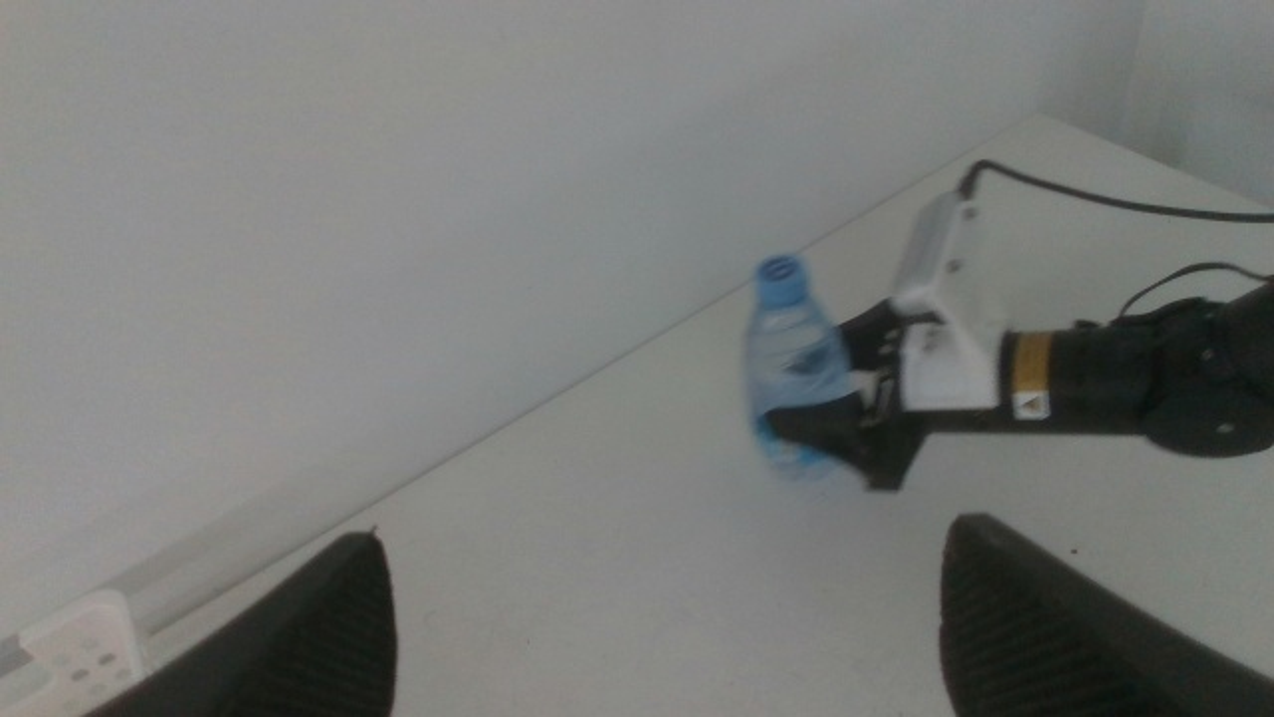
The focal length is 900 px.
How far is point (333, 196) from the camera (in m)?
0.550
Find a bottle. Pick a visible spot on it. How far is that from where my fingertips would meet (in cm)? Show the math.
Where the fingertips would meet: at (667, 593), depth ~ 11.9 cm
Bottle: at (793, 349), depth ~ 51.1 cm
Forward = object depth - fingertip depth = 51.1 - 11.9 = 39.2 cm
Right of the fingertips ~ 8.5 cm
Down from the fingertips ~ -3.6 cm
Total distance = sqrt(forward**2 + right**2 + down**2) = sqrt(39.2**2 + 8.5**2 + (-3.6)**2) = 40.3 cm
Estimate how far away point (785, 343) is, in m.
0.510
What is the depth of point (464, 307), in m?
0.650
